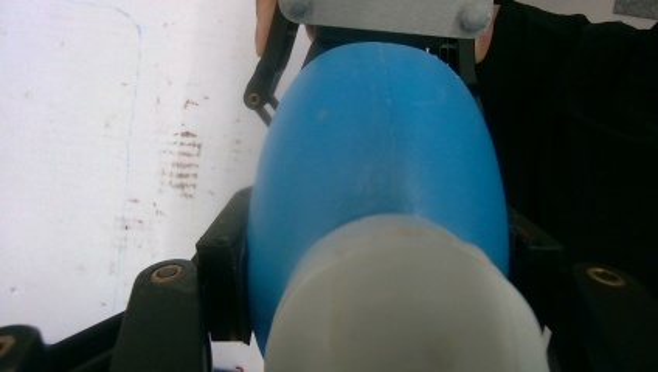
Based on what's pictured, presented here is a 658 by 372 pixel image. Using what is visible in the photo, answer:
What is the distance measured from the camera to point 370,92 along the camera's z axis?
0.075 metres

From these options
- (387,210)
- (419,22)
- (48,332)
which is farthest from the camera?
(48,332)

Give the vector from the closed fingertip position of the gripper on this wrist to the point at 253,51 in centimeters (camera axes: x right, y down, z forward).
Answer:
(-9.0, -15.1, 24.3)

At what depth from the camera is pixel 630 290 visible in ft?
0.210

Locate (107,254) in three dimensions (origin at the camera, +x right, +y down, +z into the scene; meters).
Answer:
(-0.248, 0.077, 0.375)

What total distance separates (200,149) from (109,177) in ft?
0.347

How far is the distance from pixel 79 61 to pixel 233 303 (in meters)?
0.403

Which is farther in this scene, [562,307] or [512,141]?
[512,141]

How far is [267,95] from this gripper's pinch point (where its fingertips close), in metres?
0.073

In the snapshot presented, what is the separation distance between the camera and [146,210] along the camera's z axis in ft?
1.216

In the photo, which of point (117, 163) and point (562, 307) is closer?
point (562, 307)

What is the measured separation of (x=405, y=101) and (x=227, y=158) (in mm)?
319

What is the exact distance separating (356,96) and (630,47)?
1.685 ft

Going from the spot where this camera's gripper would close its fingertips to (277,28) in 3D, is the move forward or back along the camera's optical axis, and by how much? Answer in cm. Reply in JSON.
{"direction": "forward", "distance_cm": 2.8}

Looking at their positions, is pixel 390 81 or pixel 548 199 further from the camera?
pixel 548 199

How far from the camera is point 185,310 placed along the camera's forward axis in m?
0.060

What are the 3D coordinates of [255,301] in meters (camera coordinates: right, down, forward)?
(-0.017, 0.026, 0.075)

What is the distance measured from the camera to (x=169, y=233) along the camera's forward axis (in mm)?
374

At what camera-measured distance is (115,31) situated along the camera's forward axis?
352 millimetres

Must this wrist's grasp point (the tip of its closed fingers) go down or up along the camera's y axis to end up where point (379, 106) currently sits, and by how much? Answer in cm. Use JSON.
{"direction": "up", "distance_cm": 2.5}

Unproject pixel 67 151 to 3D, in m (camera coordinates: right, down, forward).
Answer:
(-0.284, -0.039, 0.363)

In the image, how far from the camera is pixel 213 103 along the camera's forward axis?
0.361 metres

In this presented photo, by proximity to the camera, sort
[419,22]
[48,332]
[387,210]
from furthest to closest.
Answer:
[48,332], [419,22], [387,210]

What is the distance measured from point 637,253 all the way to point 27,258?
0.677 metres

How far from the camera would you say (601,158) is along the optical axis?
0.384 meters

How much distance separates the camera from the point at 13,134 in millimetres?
360

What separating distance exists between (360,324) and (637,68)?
0.522m
